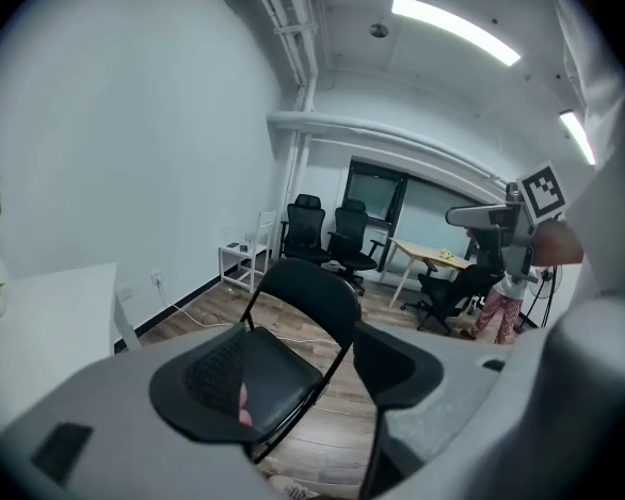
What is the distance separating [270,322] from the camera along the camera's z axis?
1291 mm

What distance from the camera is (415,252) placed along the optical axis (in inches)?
69.10

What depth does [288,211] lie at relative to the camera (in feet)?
6.886

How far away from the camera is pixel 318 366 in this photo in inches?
39.13

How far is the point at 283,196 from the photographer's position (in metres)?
2.215

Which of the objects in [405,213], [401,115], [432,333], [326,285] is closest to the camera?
[326,285]

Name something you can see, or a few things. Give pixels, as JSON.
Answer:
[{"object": "chair", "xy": [285, 344]}]

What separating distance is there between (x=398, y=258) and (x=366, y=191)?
1320mm

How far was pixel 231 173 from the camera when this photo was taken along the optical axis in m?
1.393

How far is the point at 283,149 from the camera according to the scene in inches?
87.30

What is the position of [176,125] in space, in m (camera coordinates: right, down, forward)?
(-0.853, -0.802, 0.656)

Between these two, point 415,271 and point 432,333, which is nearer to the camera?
point 432,333

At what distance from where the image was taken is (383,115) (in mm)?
1777

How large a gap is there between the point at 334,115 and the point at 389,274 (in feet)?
8.441

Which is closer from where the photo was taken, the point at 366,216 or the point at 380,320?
the point at 380,320

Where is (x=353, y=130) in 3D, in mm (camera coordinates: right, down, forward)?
(531, -1480, 1702)

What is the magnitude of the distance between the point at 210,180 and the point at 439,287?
255.5 cm

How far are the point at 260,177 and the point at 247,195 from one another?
0.375 meters
